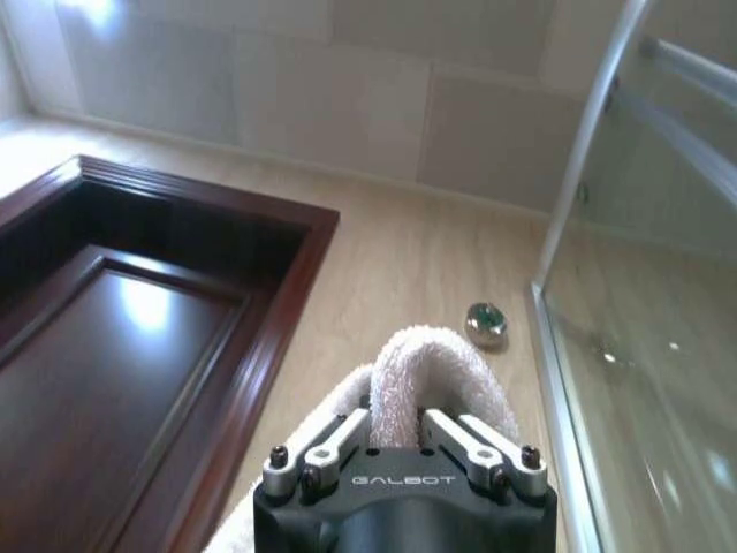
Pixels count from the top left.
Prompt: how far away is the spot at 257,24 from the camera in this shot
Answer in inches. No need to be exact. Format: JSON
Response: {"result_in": 43}

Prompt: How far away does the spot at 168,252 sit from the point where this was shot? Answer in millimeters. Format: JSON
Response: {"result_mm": 1096}

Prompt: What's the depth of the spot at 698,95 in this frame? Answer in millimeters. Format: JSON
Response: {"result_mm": 485}

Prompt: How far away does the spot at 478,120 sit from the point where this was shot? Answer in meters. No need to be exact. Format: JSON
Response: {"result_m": 1.08}

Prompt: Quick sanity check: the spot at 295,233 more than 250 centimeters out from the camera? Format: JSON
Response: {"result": false}

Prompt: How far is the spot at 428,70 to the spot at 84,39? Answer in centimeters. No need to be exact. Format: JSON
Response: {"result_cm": 113}

